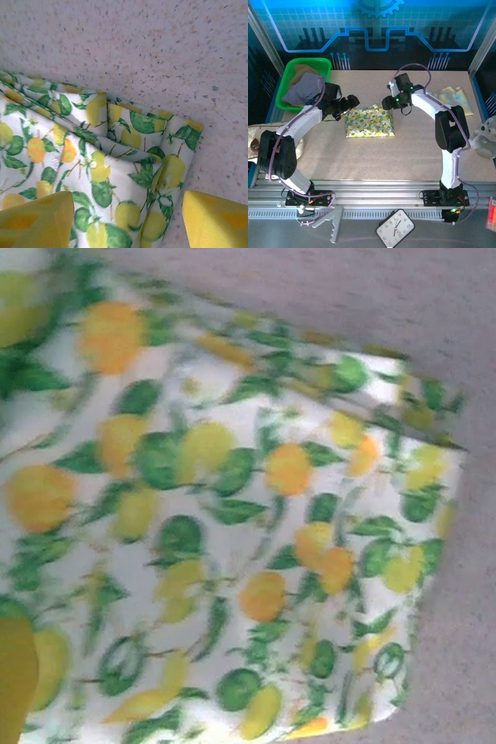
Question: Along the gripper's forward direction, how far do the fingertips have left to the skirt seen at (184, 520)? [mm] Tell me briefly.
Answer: 101 millimetres ahead.

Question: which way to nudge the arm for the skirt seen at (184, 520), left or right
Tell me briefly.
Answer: Left for the skirt seen at (184, 520).

